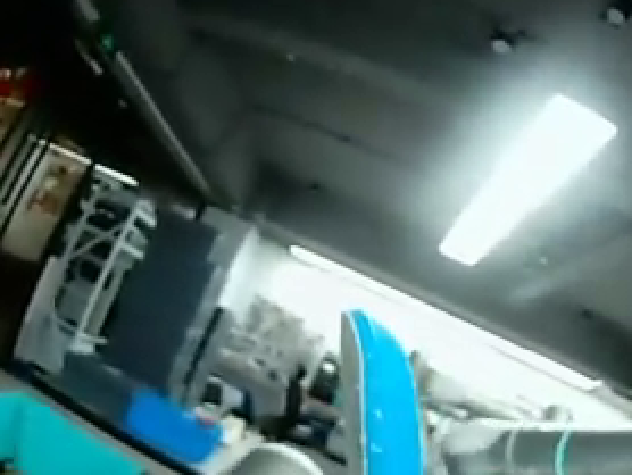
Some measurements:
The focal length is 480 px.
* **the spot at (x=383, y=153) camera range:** 375 centimetres
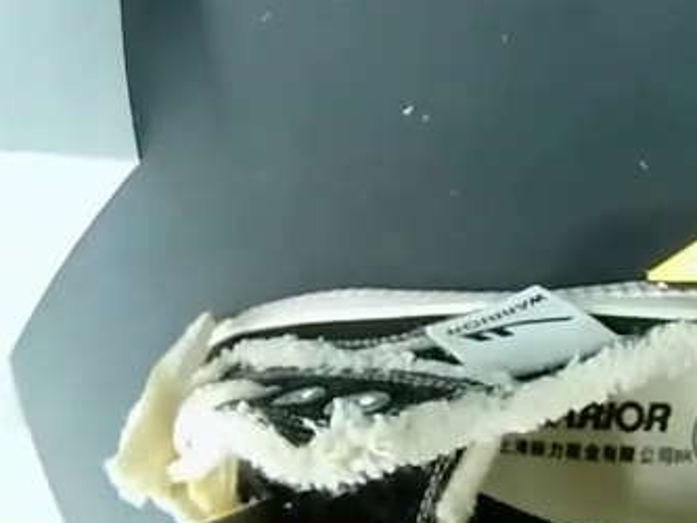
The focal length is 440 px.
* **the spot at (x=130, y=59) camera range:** 28 centimetres
